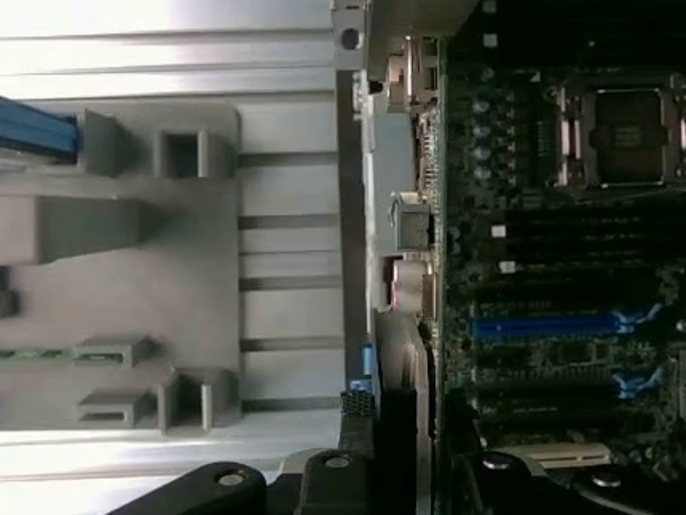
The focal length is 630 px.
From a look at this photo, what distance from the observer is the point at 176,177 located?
0.375 meters

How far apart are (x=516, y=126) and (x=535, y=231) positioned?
0.216 ft

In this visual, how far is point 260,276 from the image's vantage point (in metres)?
0.411

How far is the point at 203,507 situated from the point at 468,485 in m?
0.042

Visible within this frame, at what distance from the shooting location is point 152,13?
0.400 meters

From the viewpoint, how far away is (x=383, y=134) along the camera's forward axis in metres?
0.240

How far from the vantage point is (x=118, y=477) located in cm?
42.3

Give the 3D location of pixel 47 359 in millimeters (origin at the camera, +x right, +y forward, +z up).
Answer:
(-178, 391, -61)

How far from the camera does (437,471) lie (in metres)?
0.129

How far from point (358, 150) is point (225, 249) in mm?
106

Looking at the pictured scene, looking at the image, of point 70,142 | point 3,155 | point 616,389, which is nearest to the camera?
point 3,155

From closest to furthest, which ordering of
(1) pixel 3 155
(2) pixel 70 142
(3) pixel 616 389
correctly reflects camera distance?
(1) pixel 3 155 → (2) pixel 70 142 → (3) pixel 616 389

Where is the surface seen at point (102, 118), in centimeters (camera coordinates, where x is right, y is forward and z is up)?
(-14.6, 38.5, 8.5)

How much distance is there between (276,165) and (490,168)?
13.6 cm

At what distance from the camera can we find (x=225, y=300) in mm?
408

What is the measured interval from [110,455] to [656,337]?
359 millimetres

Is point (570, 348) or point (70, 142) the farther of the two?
point (570, 348)

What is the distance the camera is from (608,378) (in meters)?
0.391

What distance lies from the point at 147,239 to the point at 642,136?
318mm

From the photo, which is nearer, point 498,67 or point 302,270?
point 498,67

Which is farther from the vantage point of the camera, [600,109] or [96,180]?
[96,180]

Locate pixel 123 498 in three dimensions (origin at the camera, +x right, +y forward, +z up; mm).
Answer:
(-142, 423, -156)

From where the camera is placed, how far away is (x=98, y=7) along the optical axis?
1.316 ft
